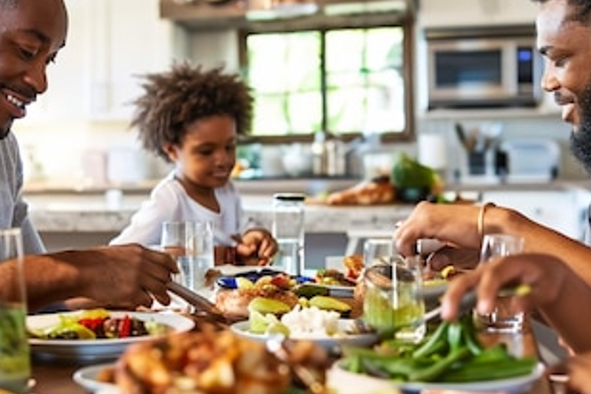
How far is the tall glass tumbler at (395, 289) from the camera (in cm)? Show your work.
Edges: (376, 240), (387, 337)
Real size ~ 13.8 cm
Apparent size = sqrt((387 - 376)**2 + (337 - 240)**2) = 98 px
Focal length ~ 940 px
Depth = focal length * real size / apparent size = 940 * 13.8 / 98 = 132.4 cm
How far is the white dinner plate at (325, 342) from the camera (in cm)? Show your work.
Edges: (240, 334), (373, 333)
Real size ~ 18.0 cm
Apparent size = sqrt((373 - 240)**2 + (334 - 333)**2) = 133 px
Depth = focal length * real size / apparent size = 940 * 18.0 / 133 = 127.2 cm
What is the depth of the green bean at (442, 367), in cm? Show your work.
Edges: (412, 381), (467, 352)
Real size ~ 6.6 cm
Apparent size = sqrt((467 - 412)**2 + (381 - 352)**2) = 62 px
Depth = focal length * real size / apparent size = 940 * 6.6 / 62 = 100.1 cm
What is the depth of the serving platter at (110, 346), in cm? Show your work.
Edges: (28, 339), (193, 325)
Real size ~ 22.3 cm
Apparent size = sqrt((193 - 28)**2 + (339 - 325)**2) = 166 px
Depth = focal length * real size / apparent size = 940 * 22.3 / 166 = 126.3 cm
